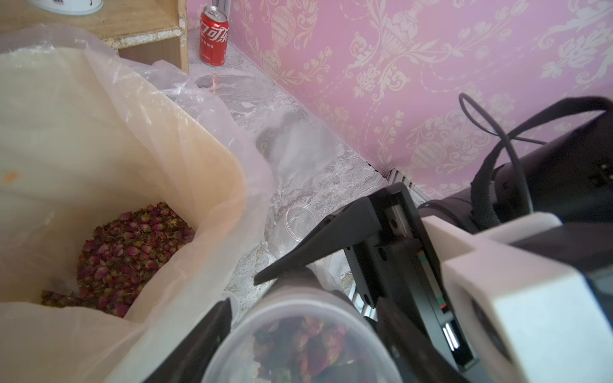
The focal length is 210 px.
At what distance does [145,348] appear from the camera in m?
0.12

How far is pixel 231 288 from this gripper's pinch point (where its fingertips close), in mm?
338

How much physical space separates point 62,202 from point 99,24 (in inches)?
8.01

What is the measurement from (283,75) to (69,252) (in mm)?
662

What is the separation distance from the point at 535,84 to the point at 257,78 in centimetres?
66.4

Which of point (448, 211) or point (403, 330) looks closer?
point (403, 330)

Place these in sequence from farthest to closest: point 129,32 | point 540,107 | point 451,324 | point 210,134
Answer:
point 540,107 > point 129,32 > point 210,134 > point 451,324

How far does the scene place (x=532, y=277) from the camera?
0.05 m

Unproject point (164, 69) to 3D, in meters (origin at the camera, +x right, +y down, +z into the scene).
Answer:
(-0.133, -0.106, 0.204)

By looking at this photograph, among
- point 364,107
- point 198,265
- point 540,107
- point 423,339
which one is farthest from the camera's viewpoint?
point 364,107

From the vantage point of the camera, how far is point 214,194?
0.22 metres

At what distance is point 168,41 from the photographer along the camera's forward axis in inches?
12.93

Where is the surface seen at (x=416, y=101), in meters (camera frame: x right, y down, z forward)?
(0.302, -0.218, 0.576)

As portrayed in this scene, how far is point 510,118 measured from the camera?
501 mm

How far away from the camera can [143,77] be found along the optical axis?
18.9cm

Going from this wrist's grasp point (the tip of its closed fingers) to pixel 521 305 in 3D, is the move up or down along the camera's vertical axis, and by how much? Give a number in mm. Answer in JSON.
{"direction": "up", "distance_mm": 26}

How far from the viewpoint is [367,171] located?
66.6 centimetres

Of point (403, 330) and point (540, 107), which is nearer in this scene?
point (403, 330)

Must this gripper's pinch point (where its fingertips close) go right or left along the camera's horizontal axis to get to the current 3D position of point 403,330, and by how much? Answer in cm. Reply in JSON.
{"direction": "right", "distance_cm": 3.4}

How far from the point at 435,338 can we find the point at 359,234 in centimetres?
6.2

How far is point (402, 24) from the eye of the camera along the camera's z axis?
1.622ft

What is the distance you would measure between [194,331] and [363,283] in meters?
0.11

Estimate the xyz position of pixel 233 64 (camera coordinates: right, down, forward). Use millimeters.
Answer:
(-208, -341, 632)

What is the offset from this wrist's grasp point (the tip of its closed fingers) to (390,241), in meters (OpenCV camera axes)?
(0.051, -0.021, 0.032)

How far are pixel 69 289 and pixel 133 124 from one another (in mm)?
245

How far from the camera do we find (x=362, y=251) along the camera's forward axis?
0.15 meters

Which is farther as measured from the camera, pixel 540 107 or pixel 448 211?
pixel 540 107
